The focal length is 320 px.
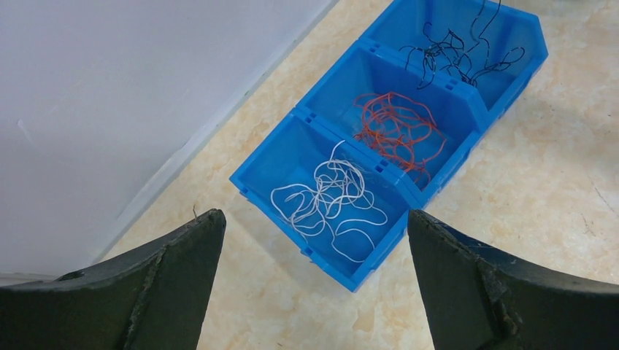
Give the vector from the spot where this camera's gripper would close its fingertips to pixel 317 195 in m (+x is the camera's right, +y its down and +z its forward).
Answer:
(0.004, 0.014, 0.382)

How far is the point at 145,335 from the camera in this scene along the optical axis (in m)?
0.08

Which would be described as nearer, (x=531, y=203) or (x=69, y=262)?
(x=531, y=203)

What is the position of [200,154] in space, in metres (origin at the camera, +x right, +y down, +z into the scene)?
(-0.239, -0.042, 0.659)

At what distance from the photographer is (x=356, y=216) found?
1.673 feet

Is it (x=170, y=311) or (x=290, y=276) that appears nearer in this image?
(x=170, y=311)

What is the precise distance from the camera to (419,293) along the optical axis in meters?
0.45

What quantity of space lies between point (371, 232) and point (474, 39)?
367 millimetres

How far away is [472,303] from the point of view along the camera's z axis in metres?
0.09

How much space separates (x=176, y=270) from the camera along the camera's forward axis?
99 mm

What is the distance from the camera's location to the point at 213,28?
576 millimetres

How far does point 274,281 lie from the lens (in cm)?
51.5

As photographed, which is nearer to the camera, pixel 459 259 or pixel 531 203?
pixel 459 259

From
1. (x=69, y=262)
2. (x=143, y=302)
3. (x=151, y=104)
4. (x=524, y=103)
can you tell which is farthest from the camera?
(x=69, y=262)

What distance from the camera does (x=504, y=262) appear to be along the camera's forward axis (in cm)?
8.4

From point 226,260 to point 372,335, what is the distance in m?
0.27

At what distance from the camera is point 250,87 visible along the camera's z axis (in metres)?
0.69

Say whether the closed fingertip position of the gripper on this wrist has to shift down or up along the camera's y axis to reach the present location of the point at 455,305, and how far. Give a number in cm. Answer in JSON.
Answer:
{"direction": "down", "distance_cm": 2.1}

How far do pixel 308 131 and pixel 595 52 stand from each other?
0.48 metres

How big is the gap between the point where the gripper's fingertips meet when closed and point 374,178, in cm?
30.4

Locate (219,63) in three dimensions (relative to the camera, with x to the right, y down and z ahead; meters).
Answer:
(-0.190, -0.222, 0.625)

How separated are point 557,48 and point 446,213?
0.35 m

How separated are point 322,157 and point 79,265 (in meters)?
0.54

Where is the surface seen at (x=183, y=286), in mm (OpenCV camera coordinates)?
(-43, 37, 103)

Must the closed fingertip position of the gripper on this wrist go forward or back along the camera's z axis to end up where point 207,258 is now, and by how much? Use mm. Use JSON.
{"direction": "back", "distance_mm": 23}

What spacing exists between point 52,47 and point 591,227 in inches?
30.29

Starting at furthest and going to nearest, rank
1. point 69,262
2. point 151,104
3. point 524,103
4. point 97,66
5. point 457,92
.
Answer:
point 69,262
point 151,104
point 524,103
point 97,66
point 457,92
